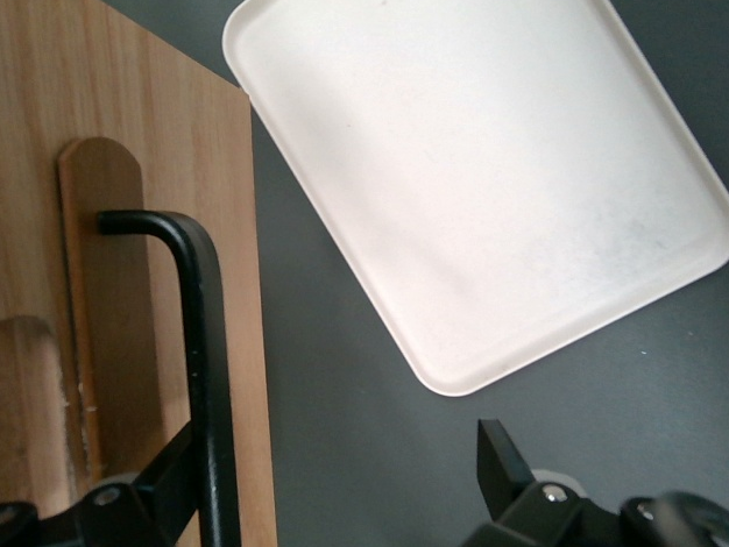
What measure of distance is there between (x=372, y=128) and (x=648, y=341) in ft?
0.929

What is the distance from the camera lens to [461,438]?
397 mm

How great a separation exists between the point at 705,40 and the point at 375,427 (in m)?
0.402

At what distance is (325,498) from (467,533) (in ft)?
0.449

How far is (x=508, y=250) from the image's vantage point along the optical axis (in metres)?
0.367

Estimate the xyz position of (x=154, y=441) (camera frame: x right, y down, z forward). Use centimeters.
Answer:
(-7.3, 5.8, 15.5)

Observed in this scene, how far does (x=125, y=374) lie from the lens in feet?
0.468

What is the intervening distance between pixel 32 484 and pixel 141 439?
34 millimetres

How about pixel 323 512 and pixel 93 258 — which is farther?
pixel 323 512

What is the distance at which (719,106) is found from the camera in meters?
0.321

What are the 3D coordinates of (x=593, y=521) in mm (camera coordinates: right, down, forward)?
(48, 52, 92)

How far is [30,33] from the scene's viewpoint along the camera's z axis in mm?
122

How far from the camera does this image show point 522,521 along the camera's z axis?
8.4 centimetres

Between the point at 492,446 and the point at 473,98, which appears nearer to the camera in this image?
the point at 492,446

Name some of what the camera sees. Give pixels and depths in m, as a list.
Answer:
- black handle (206, 378): 0.124 m

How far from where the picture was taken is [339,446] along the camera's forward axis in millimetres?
426

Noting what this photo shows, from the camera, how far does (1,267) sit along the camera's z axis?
0.366ft

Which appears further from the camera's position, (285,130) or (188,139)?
(285,130)
